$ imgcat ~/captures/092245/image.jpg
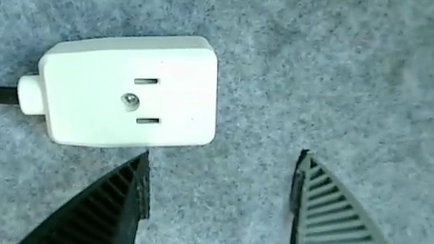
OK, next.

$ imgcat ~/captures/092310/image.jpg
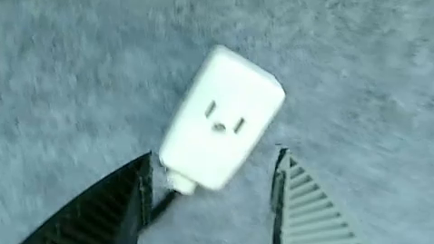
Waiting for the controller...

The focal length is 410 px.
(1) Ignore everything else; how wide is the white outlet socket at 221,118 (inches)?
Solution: Approximately 1.2 inches
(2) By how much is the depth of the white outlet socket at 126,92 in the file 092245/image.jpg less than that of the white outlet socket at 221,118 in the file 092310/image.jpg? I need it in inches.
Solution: 1.3 inches
